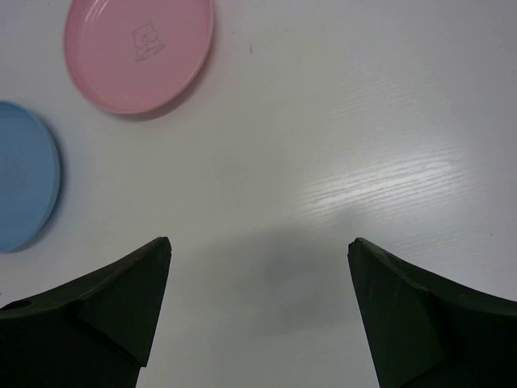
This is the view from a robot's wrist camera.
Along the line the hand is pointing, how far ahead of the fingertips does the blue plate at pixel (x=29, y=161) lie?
236 millimeters

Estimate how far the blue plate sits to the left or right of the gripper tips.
left by 310 millimeters

